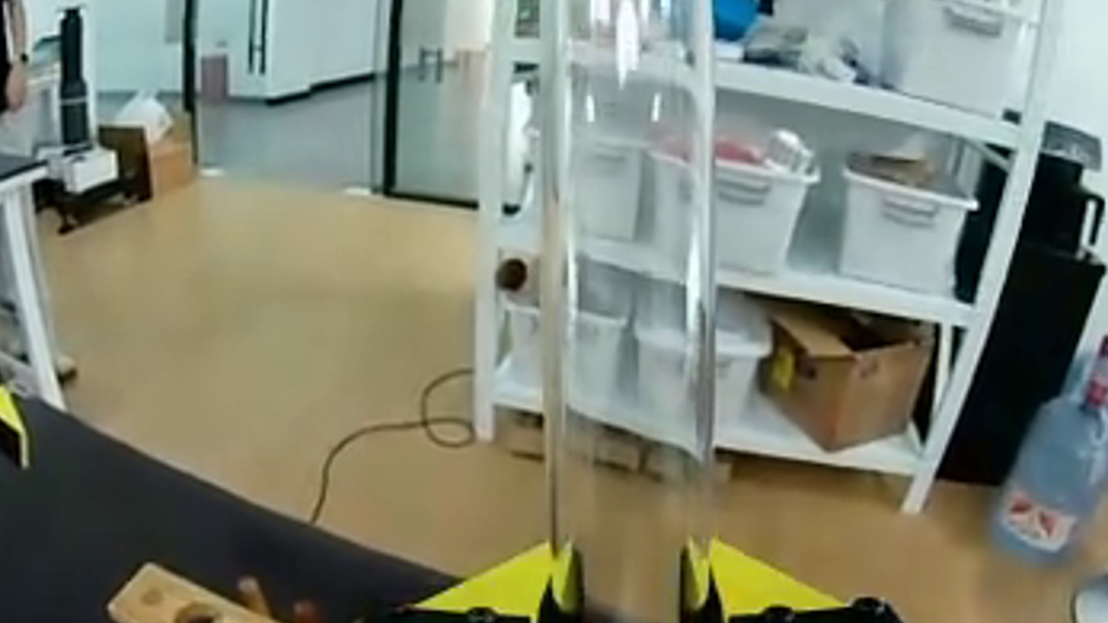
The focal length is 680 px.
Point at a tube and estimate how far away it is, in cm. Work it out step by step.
Location: (633, 14)
Endpoints: (547, 432), (713, 432)
Span in the image = 713 − 547 = 166 px
True span ≈ 2.4 cm
Depth = focal length × true span ÷ span in the image = 680 × 2.4 ÷ 166 = 9.8 cm
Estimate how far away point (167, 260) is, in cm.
241.8
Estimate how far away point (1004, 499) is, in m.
1.52
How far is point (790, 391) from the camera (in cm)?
165.4
